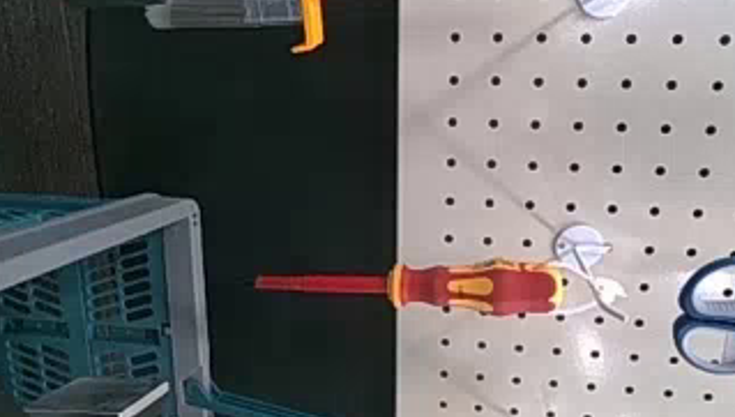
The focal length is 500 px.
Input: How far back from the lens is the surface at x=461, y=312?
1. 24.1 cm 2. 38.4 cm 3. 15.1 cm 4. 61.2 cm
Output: 2. 38.4 cm
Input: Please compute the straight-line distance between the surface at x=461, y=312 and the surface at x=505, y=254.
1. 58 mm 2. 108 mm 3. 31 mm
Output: 1. 58 mm
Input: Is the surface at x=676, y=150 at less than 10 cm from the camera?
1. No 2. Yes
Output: 1. No
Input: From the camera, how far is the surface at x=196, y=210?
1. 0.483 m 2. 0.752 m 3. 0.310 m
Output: 3. 0.310 m
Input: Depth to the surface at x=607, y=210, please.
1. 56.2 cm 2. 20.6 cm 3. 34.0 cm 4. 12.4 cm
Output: 3. 34.0 cm
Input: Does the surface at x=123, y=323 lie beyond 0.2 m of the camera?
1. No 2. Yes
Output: 2. Yes
